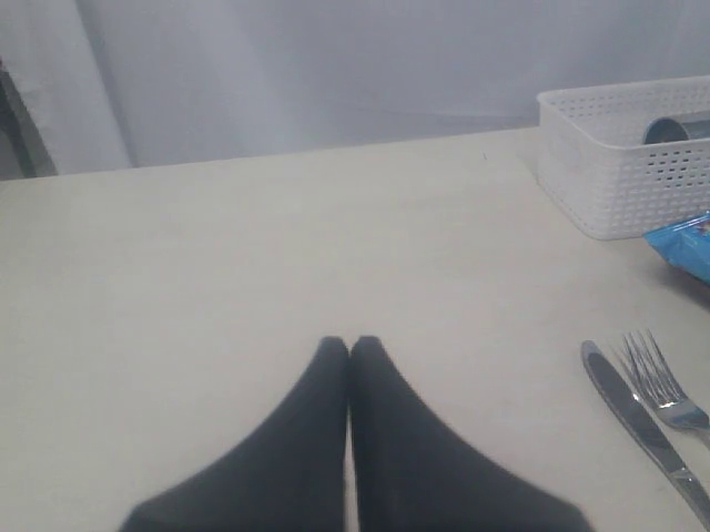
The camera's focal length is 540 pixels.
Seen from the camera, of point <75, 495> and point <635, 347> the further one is point <635, 347>.
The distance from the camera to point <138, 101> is 29.7 inches.
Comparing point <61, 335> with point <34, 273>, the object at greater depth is point <34, 273>.
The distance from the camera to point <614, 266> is 17.4 inches.
